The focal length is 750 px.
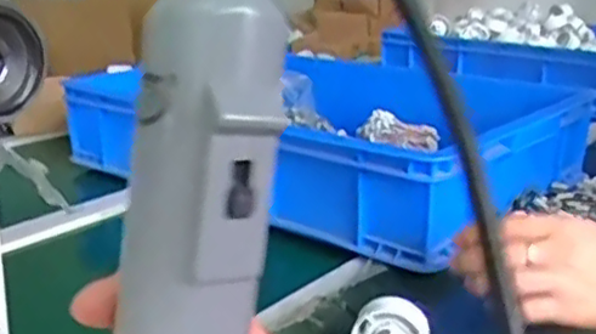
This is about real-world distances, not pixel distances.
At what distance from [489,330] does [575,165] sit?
459 mm

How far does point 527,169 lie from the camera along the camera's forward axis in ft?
2.844

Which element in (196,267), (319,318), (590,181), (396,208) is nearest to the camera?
(196,267)

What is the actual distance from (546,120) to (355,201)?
27.3cm

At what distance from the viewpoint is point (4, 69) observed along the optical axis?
34.1 cm

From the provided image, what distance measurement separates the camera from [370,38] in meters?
2.031

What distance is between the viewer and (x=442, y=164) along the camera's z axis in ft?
2.173

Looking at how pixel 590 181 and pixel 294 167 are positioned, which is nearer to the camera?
pixel 294 167

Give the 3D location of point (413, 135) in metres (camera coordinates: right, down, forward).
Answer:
(0.156, -0.043, 1.015)

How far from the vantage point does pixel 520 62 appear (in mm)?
1367

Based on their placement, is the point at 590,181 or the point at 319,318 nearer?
the point at 319,318

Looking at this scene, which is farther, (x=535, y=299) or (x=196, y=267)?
(x=535, y=299)

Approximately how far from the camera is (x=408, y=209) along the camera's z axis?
2.308 feet

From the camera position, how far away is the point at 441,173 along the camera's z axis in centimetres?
66.9

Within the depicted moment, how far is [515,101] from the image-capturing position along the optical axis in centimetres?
104.0

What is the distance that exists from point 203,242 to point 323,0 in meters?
2.019

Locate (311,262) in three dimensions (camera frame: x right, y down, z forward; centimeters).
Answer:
(1.4, 10.2, 80.0)

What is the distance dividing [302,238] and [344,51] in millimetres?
1323

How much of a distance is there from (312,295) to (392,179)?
13.6cm

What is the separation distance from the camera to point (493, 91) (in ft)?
3.437

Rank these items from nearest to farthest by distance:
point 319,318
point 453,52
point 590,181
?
point 319,318 < point 590,181 < point 453,52

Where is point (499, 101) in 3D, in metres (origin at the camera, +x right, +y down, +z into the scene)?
(0.282, -0.092, 1.056)

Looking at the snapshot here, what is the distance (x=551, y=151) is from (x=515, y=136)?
9.0 centimetres
